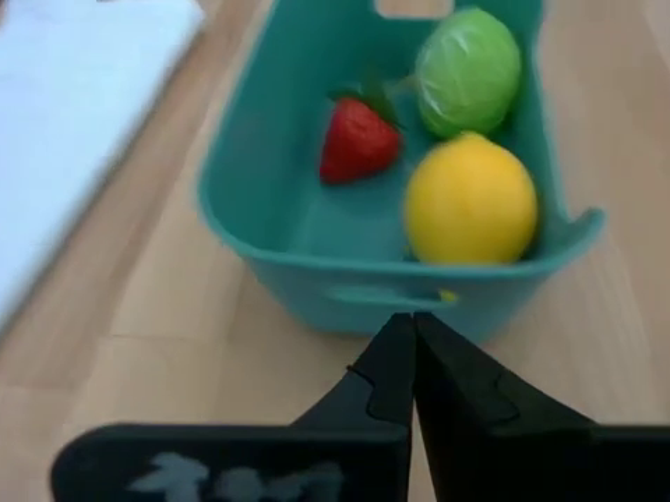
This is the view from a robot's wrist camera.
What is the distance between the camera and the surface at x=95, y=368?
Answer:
Approx. 177 mm
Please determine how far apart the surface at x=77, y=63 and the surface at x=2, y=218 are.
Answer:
Approx. 109 mm
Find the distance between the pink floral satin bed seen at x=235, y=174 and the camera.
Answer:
The camera can't see the pink floral satin bed from here.
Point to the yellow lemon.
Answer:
x=471, y=202
